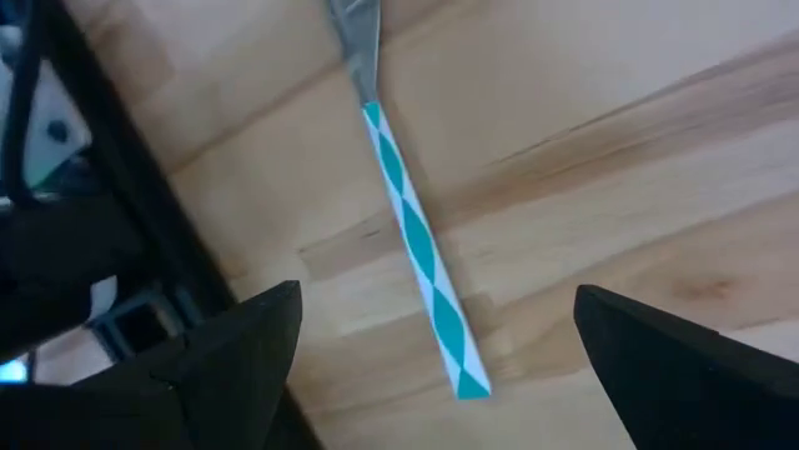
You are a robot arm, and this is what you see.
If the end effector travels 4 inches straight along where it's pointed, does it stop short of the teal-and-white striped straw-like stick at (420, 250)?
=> no
